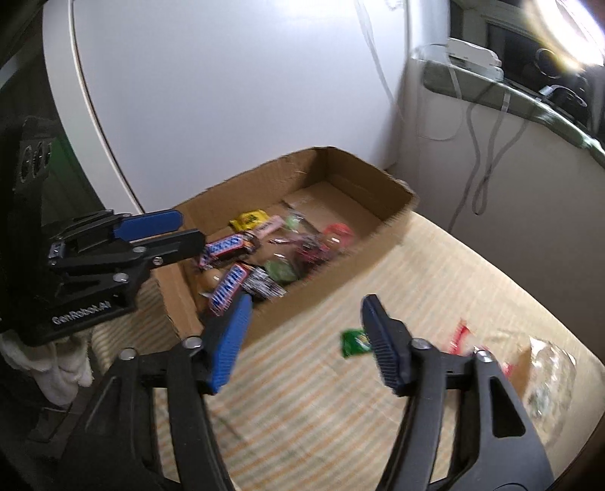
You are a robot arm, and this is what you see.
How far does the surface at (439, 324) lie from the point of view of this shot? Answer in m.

Close to 0.187 metres.

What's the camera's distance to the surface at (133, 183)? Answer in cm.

I'd say 23.1 centimetres.

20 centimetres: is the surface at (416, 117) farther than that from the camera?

Yep

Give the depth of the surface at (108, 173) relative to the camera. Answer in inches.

It's roughly 7.7 inches from the lens.

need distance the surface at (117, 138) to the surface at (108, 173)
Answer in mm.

I get 43 millimetres.

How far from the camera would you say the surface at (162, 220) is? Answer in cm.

The surface at (162, 220) sits about 16.0 centimetres away.

